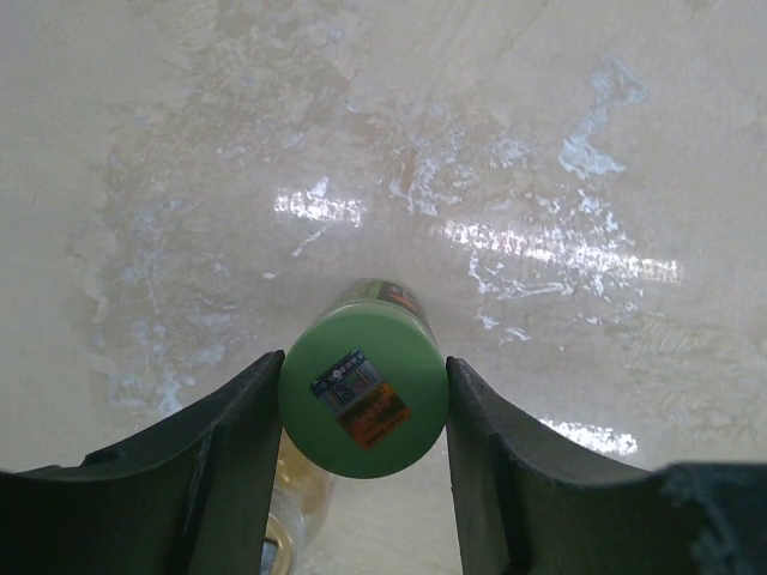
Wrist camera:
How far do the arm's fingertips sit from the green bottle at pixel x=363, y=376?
1.8 centimetres
